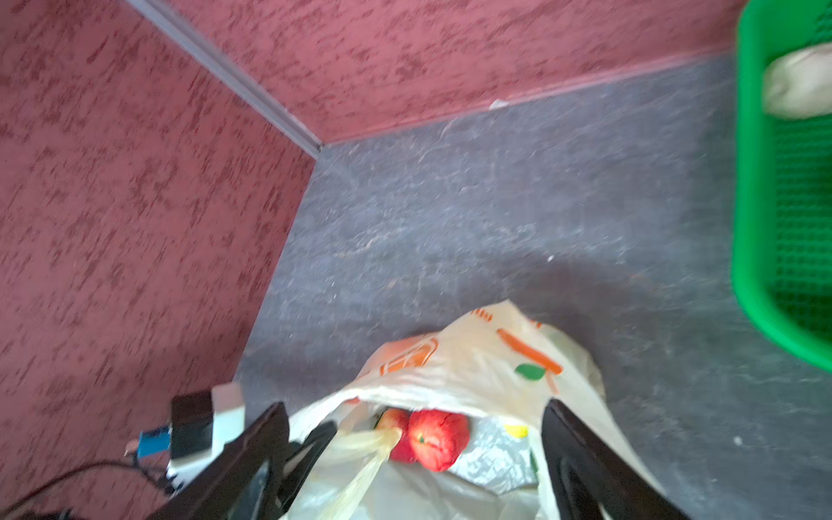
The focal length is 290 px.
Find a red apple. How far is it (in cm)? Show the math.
Position in the image: (437, 430)
Edge pixels: (409, 440), (469, 440)
Span in the image = 469 - 409 = 60 px
Actual span: about 7.4 cm
Distance from the camera = focal length * actual span / span in the image = 290 * 7.4 / 60 = 35.8 cm
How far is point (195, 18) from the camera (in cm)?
60.3
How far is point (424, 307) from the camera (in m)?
0.49
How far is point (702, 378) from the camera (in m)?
0.29
